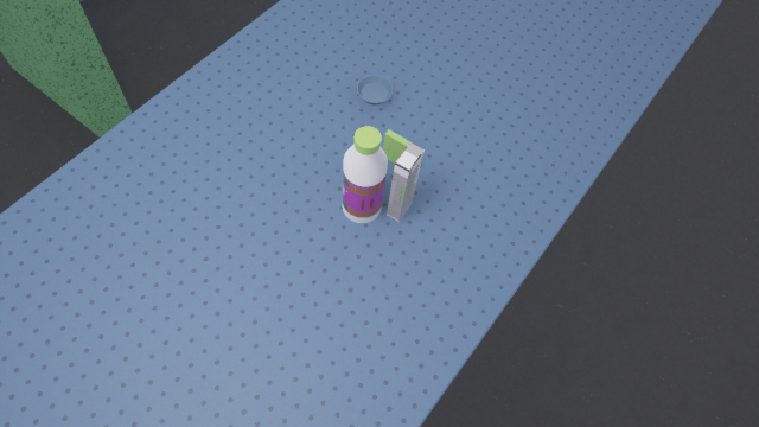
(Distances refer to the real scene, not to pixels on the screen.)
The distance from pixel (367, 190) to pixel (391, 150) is 12.0 centimetres.
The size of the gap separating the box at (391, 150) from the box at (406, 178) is 4.4 centimetres.
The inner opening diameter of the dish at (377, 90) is 5.0 centimetres.
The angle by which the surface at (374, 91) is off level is 0 degrees.
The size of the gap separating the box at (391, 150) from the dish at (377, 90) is 7.8 centimetres.
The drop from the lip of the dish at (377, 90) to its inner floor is 0.9 centimetres.
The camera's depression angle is 61 degrees.
